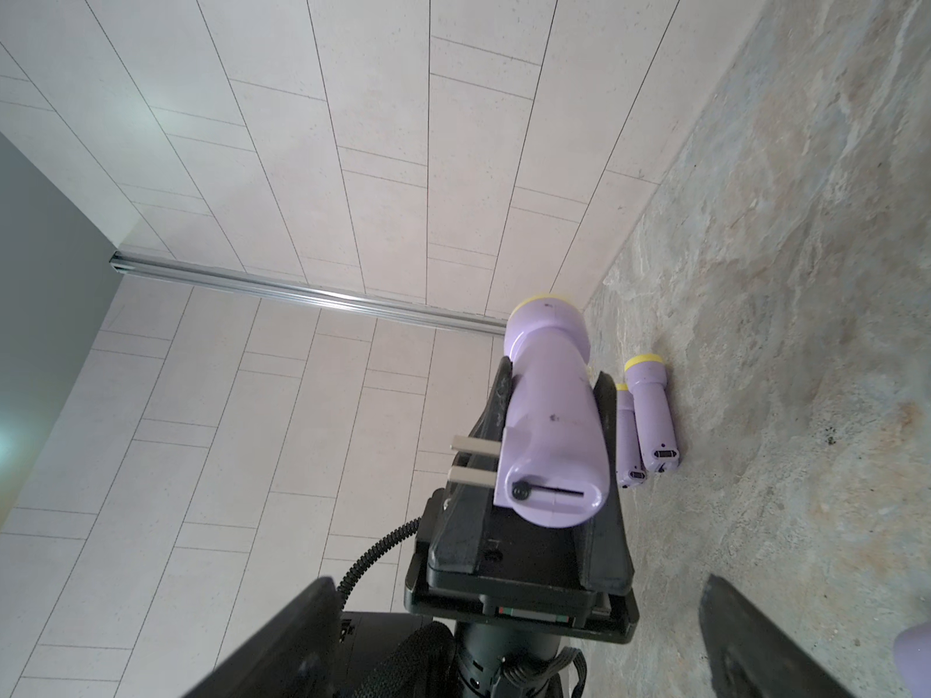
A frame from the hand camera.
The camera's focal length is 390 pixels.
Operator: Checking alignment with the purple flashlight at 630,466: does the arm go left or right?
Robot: Should be right.
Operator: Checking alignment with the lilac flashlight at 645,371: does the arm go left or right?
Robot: Should be right.
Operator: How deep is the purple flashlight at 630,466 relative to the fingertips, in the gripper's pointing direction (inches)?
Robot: Something like 12.7 inches.
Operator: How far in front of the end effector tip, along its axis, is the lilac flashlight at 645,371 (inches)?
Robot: Something like 13.6 inches.
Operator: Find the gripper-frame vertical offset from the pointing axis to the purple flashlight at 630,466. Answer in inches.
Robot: Shift 9.0 inches down.
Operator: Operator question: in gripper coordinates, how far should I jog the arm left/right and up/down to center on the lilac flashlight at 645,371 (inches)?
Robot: Move the gripper 5.9 inches right and 4.6 inches down.
